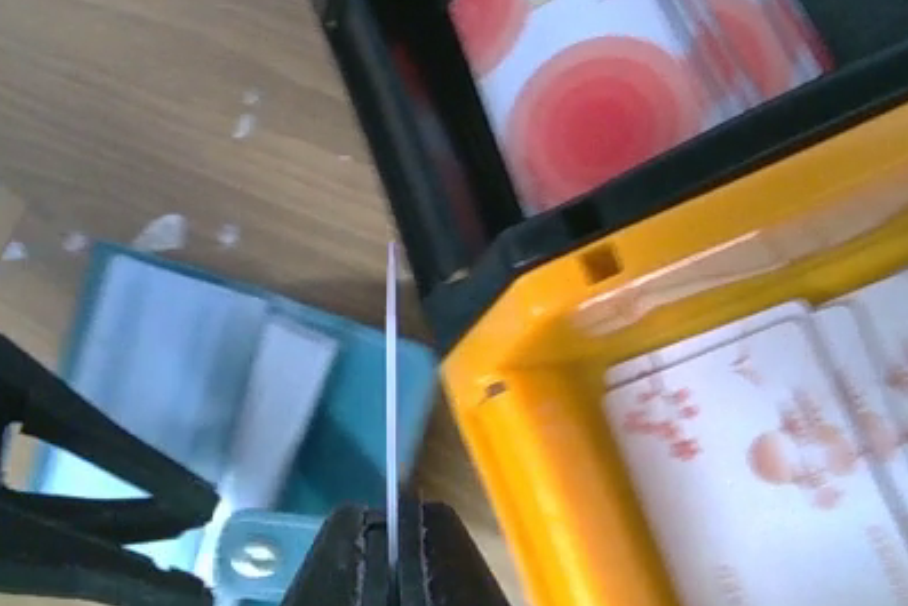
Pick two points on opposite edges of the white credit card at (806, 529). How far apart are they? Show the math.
True size ≈ 5.1 cm
Edges: (675, 583), (883, 499)
Size in the image = sqrt((883 - 675)^2 + (583 - 499)^2) = 224 px
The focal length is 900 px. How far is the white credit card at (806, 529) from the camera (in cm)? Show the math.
Distance = focal length * true size / size in the image = 900 * 5.1 / 224 = 20.5 cm
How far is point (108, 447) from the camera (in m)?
0.241
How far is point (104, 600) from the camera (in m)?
0.205
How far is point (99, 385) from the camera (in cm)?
31.7
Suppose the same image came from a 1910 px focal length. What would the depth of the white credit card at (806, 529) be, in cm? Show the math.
Distance = focal length * true size / size in the image = 1910 * 5.1 / 224 = 43.5 cm
